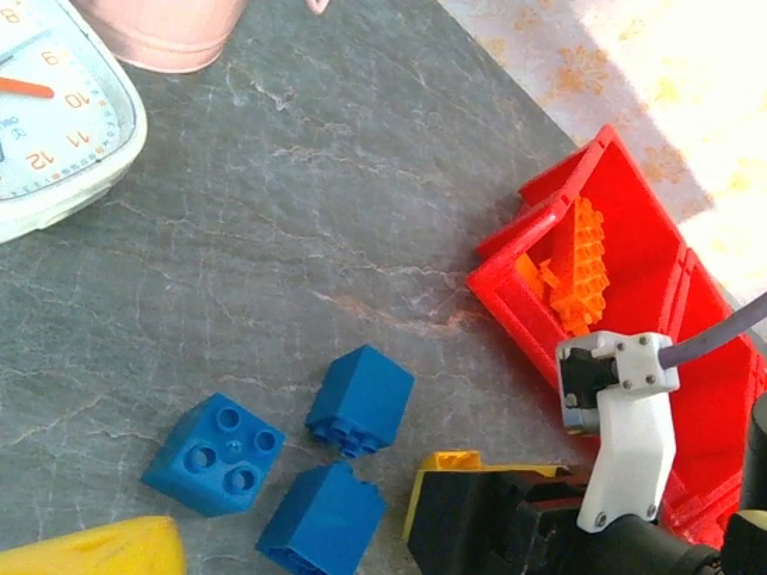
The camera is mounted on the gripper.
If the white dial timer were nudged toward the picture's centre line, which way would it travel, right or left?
Right
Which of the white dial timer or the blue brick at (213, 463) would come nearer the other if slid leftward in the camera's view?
The blue brick
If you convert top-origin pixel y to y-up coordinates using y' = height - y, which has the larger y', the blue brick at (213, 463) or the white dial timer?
The white dial timer
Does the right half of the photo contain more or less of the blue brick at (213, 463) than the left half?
Less
